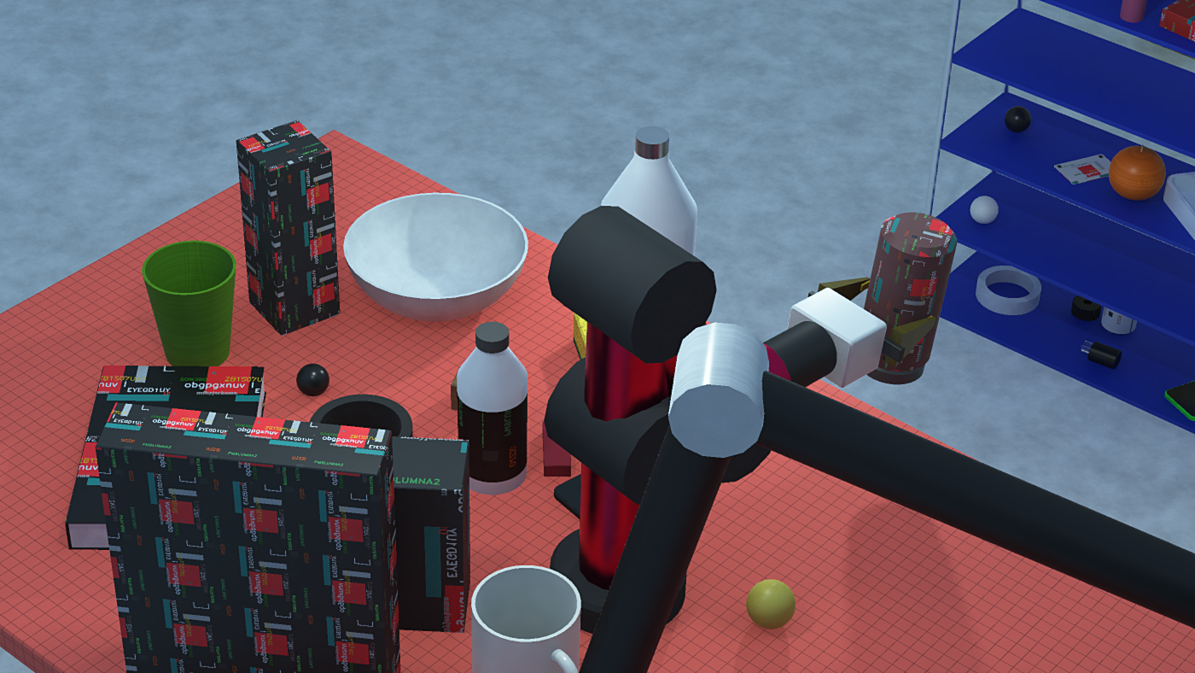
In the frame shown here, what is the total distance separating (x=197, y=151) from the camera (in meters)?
3.943

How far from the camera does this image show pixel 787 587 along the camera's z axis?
1.989 m

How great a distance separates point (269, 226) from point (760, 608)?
629 millimetres

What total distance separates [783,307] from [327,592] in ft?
6.230

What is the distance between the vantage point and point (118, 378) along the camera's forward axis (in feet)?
7.227

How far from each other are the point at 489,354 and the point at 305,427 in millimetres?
312

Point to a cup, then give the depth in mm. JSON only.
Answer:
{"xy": [192, 301], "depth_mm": 2198}

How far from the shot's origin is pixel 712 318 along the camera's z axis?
3601 mm

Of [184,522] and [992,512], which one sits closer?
[992,512]

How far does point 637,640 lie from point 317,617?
343 mm

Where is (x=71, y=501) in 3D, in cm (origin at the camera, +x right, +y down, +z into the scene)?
(-47.0, 14.8, 206.2)

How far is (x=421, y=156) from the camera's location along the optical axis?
3.948 metres

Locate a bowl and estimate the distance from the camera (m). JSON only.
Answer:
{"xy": [435, 254], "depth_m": 2.415}

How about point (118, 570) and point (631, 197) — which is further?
point (631, 197)

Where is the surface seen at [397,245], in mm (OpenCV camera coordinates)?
(-209, -95, 2405)

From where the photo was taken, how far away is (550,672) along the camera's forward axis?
1.855m

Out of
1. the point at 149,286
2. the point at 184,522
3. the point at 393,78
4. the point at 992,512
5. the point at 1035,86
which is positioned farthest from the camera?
the point at 393,78

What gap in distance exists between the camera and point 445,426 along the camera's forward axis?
86.94 inches

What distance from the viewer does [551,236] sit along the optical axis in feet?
12.368
